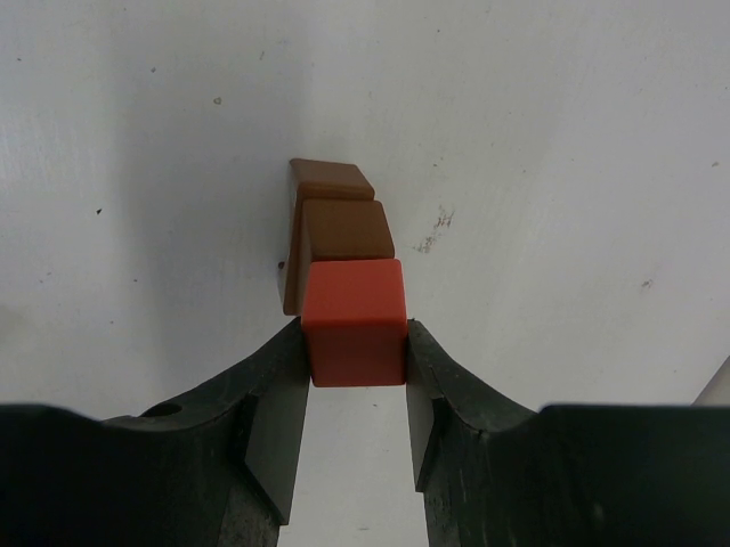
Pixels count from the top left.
If objects were handed over in order from the top of the image to the bottom, which of the brown block at (315, 179) or the red cube at (354, 313) would be handed over first?
=> The brown block
Rotating the picture 90 degrees counterclockwise, which would sit farther right, the brown block at (315, 179) or the red cube at (354, 313)?
=> The red cube
